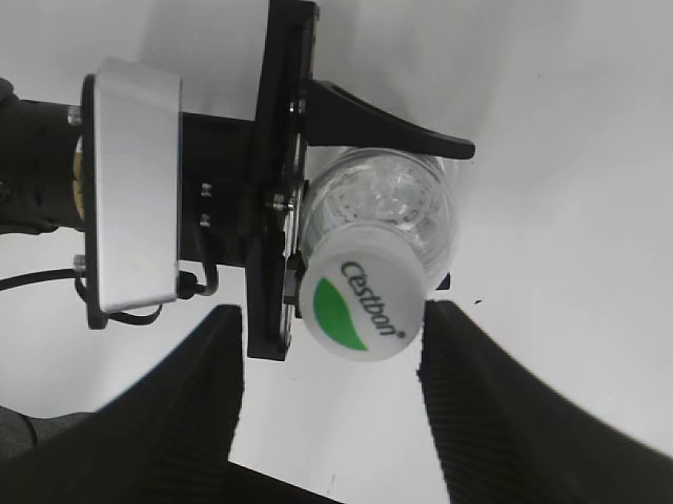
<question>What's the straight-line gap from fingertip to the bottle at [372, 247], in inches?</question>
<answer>The bottle at [372, 247] is located 0.9 in from the end effector's fingertips.</answer>
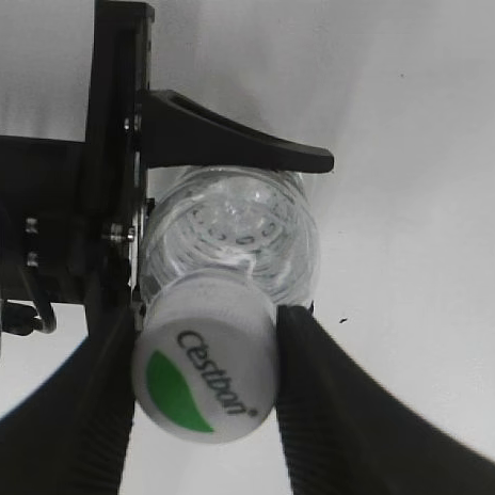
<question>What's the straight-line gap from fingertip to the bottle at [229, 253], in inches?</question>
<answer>The bottle at [229, 253] is located 1.9 in from the end effector's fingertips.</answer>
